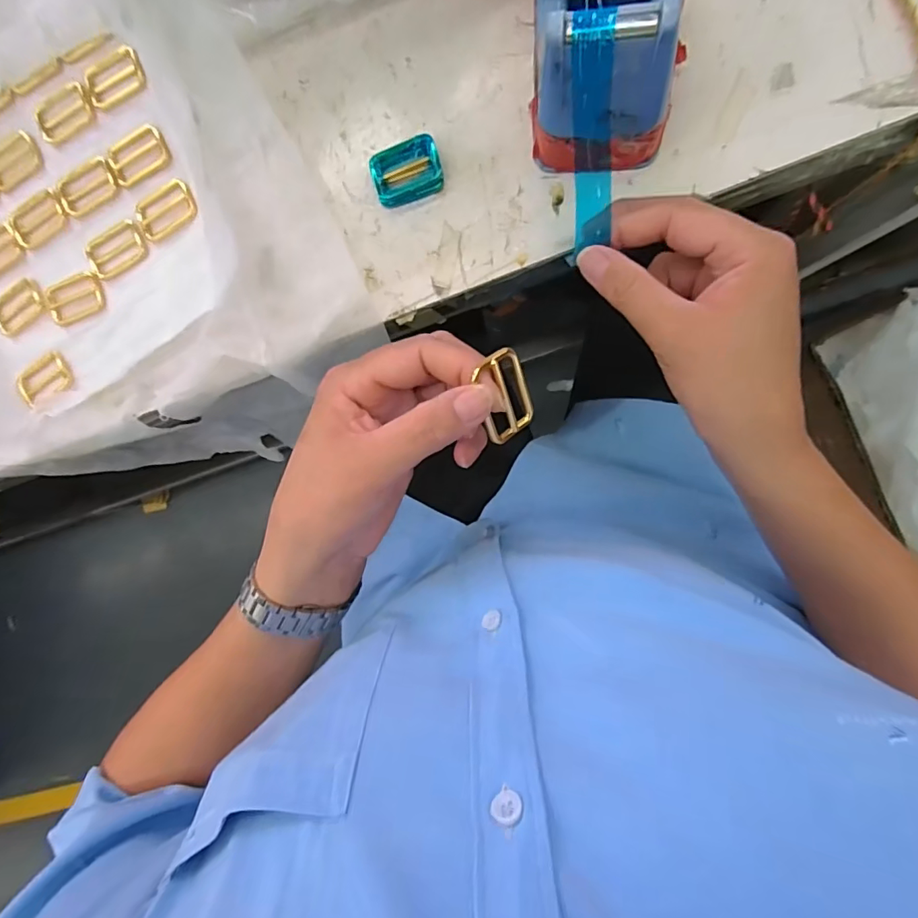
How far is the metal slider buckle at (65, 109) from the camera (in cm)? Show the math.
Edges: (41, 132), (89, 96)
Actual size: about 4.4 cm
Size in pixels = sqrt((89 - 41)^2 + (132 - 96)^2) = 60 px
Focal length: about 500 px
Depth = focal length * actual size / size in pixels = 500 * 4.4 / 60 = 36.7 cm
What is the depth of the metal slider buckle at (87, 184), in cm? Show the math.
Edges: (60, 205), (113, 172)
Actual size: about 4.5 cm
Size in pixels = sqrt((113 - 60)^2 + (205 - 172)^2) = 62 px
Depth = focal length * actual size / size in pixels = 500 * 4.5 / 62 = 36.3 cm
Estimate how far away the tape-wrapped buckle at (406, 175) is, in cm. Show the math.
Edges: (373, 183), (440, 159)
Actual size: about 4.5 cm
Size in pixels = sqrt((440 - 373)^2 + (183 - 159)^2) = 71 px
Depth = focal length * actual size / size in pixels = 500 * 4.5 / 71 = 31.7 cm
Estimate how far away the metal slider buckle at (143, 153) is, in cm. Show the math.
Edges: (112, 174), (165, 141)
Actual size: about 4.4 cm
Size in pixels = sqrt((165 - 112)^2 + (174 - 141)^2) = 62 px
Depth = focal length * actual size / size in pixels = 500 * 4.4 / 62 = 35.5 cm
